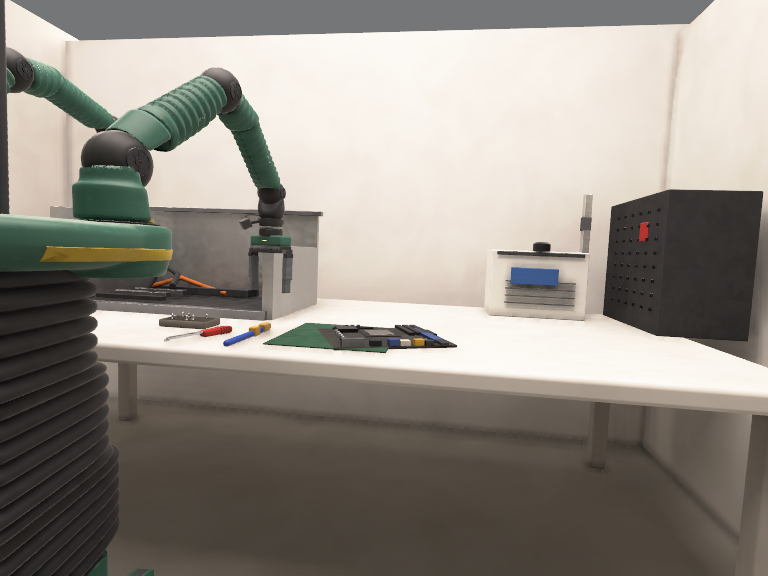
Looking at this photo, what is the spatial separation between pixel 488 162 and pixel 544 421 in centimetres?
143.3

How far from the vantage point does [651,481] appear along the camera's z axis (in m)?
2.025

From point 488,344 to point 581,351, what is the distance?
9.85 inches

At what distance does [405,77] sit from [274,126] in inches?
30.60

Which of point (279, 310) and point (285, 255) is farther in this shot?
point (279, 310)

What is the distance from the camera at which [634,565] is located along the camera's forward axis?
57.46 inches

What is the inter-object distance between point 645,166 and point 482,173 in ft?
2.666

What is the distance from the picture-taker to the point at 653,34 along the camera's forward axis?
226.2 centimetres

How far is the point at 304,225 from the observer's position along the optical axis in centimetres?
205.1

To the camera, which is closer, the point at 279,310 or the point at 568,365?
the point at 568,365

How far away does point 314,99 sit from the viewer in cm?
252.6

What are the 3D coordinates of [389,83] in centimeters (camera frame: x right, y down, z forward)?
(3.0, -110.8, 246.2)

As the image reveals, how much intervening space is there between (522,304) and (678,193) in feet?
2.222

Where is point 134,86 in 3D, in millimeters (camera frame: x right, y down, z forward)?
(-1467, -1185, 2671)

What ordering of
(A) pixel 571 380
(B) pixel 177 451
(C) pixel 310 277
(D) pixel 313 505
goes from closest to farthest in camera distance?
(A) pixel 571 380, (D) pixel 313 505, (C) pixel 310 277, (B) pixel 177 451

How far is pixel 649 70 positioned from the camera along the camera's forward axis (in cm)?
227.7

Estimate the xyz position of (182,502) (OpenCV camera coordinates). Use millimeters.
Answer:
(-760, 809, 1712)

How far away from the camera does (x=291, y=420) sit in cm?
257.1

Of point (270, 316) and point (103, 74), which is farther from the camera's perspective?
point (103, 74)

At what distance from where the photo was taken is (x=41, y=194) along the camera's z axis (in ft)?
8.552

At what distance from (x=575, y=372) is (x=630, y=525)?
3.521ft

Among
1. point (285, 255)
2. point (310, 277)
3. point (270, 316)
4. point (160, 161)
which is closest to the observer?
point (285, 255)

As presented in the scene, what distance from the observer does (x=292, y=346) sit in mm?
1154
